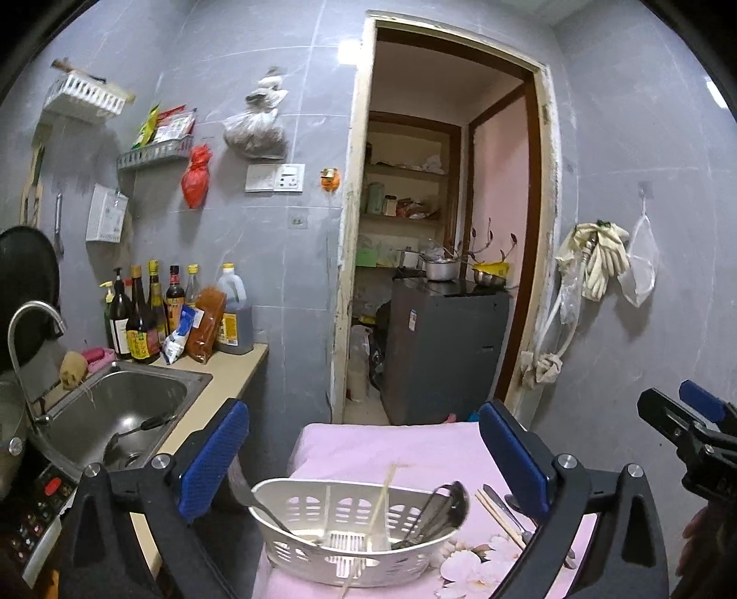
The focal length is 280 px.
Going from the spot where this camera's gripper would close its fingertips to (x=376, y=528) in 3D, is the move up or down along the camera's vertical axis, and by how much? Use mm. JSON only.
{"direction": "down", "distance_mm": 188}

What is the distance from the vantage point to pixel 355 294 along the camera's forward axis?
2.092 meters

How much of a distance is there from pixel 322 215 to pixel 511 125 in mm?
1300

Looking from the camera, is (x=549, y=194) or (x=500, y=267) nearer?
(x=549, y=194)

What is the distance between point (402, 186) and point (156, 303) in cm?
189.2

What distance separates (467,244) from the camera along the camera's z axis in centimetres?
187.1

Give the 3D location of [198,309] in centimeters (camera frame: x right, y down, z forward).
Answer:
(-45.9, -3.3, 68.9)

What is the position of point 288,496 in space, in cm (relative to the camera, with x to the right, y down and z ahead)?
(-7.4, 17.0, 23.2)

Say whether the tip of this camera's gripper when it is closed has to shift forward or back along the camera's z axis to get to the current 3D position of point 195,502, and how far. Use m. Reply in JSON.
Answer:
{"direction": "back", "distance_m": 0.072}

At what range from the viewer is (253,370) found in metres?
0.686

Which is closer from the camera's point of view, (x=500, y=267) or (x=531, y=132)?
(x=531, y=132)

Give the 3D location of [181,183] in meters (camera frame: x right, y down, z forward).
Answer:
(-0.522, -0.395, 0.617)

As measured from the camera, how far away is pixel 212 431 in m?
0.081

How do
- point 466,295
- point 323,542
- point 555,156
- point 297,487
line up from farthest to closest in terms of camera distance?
1. point 466,295
2. point 555,156
3. point 323,542
4. point 297,487

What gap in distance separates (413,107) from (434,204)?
81.9cm

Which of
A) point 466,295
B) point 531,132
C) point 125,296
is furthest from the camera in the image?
point 466,295

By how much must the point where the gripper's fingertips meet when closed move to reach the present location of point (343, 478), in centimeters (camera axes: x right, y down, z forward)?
(-3.0, 19.9, 24.5)

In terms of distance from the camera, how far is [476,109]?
1.484 m

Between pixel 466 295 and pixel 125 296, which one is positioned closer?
pixel 125 296

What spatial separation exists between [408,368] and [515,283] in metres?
0.701

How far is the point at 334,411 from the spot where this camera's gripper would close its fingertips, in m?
0.862

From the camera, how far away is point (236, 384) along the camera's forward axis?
600 millimetres

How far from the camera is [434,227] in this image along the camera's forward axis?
211.0 cm

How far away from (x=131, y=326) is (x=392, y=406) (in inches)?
56.41

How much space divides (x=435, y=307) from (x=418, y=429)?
80.7 cm

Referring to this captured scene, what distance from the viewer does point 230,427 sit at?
0.296ft

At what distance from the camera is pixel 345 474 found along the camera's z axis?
1.260 ft
